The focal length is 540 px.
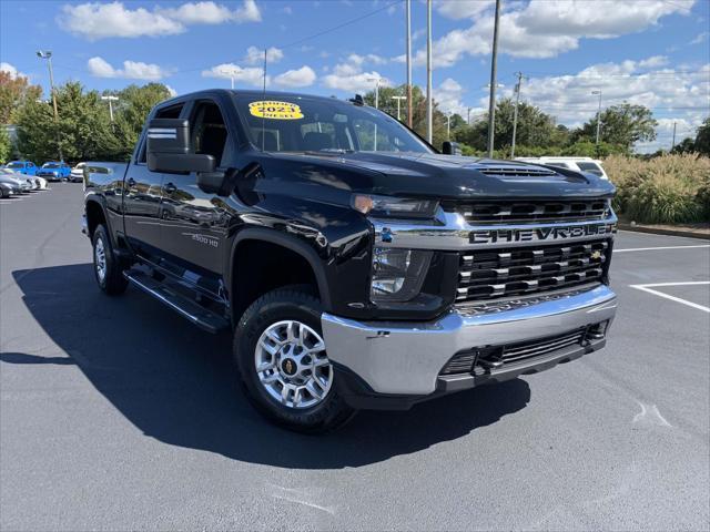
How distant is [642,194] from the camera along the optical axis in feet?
52.9

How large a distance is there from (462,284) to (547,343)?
0.67 meters

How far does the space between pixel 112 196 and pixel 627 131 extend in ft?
246

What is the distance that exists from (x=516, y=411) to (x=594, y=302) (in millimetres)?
917

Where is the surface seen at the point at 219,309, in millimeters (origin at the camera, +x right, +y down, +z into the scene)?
(-967, 312, 3852)

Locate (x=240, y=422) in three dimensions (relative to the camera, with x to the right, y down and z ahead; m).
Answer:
(-0.71, 0.97, 3.33)

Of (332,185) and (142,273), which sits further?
(142,273)

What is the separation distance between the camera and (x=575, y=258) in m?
3.14

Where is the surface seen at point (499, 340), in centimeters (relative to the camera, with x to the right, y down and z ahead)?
(69, 36, 259)

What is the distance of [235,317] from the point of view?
3508 mm

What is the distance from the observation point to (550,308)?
2.83 metres

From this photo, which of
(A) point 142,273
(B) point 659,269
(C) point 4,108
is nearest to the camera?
(A) point 142,273

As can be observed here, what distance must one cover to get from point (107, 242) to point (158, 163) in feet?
10.2

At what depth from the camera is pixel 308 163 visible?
2.93 metres

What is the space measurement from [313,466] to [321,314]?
840 mm

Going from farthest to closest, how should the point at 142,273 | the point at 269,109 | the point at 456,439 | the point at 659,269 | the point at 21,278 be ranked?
the point at 659,269
the point at 21,278
the point at 142,273
the point at 269,109
the point at 456,439

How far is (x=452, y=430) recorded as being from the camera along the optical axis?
129 inches

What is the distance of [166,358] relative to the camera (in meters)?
4.38

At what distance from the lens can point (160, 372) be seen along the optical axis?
4.08 meters

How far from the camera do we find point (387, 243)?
2.47 metres

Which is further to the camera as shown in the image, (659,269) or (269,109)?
(659,269)

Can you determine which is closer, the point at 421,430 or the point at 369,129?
the point at 421,430

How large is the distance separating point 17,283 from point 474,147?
6026cm
